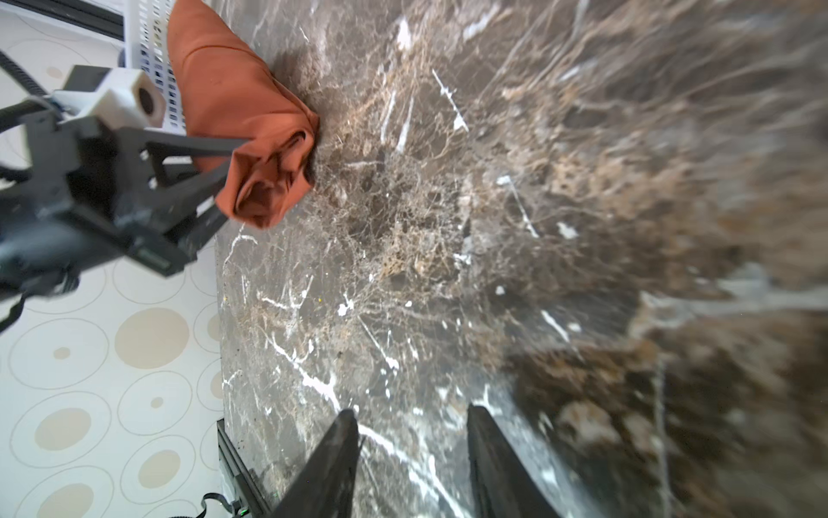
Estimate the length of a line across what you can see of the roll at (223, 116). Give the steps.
Physical size ~ 14.5 cm
Endpoints: (170, 63), (302, 196)
Size in the image = sqrt((302 - 170)**2 + (196 - 63)**2) = 187 px
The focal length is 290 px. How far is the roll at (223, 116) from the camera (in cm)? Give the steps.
Distance from the camera = focal length * physical size / size in the image = 290 * 14.5 / 187 = 22.5 cm
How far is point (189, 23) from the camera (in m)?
0.220
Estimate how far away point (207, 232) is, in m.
0.214
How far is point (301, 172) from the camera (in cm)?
21.5
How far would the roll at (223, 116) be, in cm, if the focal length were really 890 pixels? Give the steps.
Distance from the camera = focal length * physical size / size in the image = 890 * 14.5 / 187 = 69.0 cm
